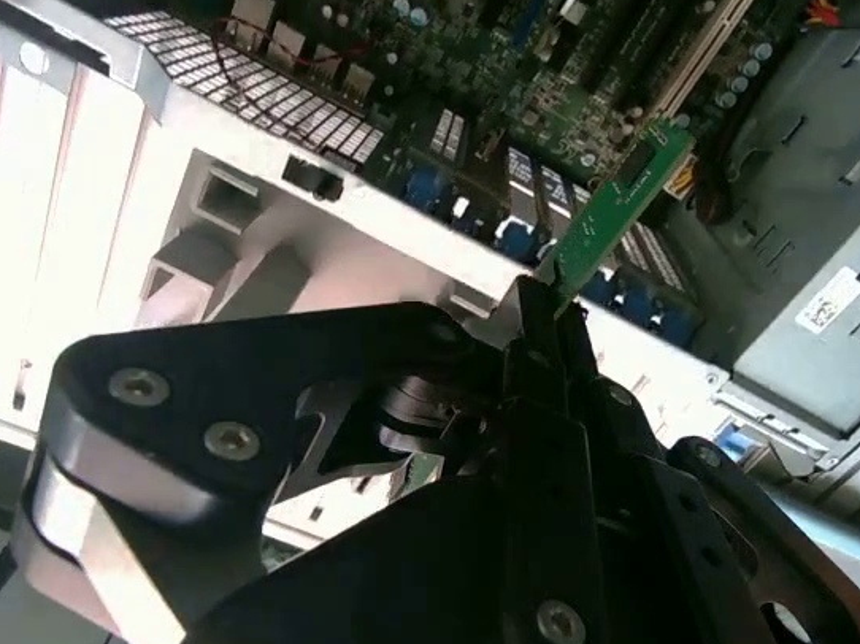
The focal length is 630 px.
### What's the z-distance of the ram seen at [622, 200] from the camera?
About 15.6cm from the camera.

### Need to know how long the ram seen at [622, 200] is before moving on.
around 4.6cm

